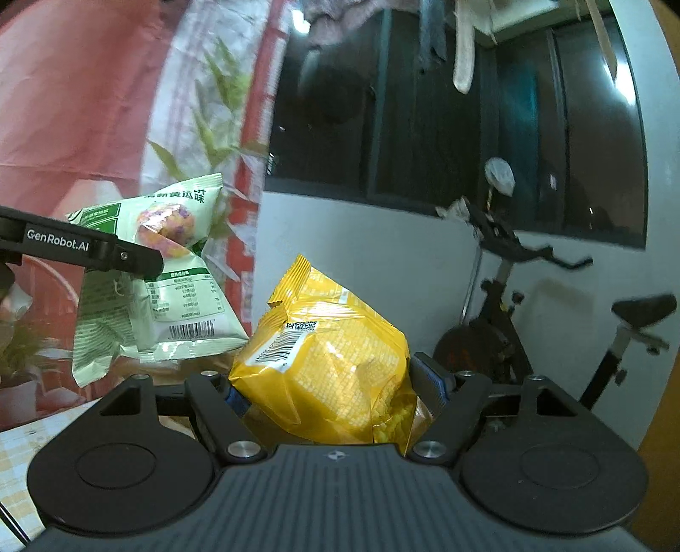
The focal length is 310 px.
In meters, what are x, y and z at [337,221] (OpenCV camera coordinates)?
(0.004, -0.240, 1.273)

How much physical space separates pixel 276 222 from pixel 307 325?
109.3 cm

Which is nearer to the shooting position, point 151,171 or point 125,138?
point 125,138

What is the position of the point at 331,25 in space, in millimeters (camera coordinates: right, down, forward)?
(-17, -871, 825)

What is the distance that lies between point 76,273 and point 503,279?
134.2cm

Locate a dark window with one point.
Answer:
(446, 127)

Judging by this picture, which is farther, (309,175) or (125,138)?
(309,175)

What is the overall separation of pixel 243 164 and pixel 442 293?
3.745ft

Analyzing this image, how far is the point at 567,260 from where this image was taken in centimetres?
107.5

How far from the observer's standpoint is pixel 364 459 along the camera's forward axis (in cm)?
5.3

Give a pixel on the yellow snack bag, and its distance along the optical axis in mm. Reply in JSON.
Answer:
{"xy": [327, 364], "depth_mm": 109}

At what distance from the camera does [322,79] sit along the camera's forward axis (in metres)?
1.291

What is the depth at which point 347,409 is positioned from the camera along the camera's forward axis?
102 mm

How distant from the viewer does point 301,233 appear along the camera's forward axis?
1.217 meters

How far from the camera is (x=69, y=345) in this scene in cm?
44.4

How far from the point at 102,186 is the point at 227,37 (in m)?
0.508

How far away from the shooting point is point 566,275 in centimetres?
108.7

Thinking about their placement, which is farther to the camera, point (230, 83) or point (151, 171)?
point (230, 83)

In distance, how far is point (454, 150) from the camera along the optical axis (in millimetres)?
1596
